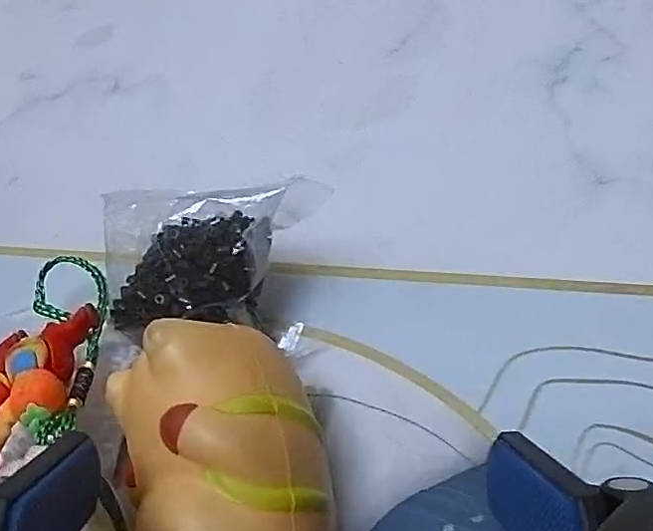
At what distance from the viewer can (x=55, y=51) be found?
1.132 feet

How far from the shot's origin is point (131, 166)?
0.279 meters

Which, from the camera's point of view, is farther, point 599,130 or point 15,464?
point 599,130

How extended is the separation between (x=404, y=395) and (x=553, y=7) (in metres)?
0.178

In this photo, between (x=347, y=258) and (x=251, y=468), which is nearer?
(x=251, y=468)

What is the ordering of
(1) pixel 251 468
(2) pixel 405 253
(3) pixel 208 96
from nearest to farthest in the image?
(1) pixel 251 468
(2) pixel 405 253
(3) pixel 208 96

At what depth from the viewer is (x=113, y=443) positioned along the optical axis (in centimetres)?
17.0

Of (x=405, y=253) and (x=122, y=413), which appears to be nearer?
(x=122, y=413)

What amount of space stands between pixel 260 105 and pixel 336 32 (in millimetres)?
49

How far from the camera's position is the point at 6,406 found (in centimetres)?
17.7

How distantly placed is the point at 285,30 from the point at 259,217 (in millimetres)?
131

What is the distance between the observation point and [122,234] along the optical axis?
25.5 centimetres

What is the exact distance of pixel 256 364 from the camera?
0.162 meters

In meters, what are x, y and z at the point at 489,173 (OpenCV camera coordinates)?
(0.053, -0.030, 0.239)

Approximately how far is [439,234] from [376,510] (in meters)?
0.088

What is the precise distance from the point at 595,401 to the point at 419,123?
11.9cm

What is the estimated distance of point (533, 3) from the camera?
285 millimetres

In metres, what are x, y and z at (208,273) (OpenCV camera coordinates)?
(-0.032, 0.002, 0.202)

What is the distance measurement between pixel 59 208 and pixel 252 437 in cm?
16.1

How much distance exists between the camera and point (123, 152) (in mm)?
284

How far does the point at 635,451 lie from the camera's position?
0.175m

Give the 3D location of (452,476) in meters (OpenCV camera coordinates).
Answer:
(0.032, 0.054, 0.183)

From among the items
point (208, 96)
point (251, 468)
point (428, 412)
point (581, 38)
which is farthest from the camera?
point (208, 96)
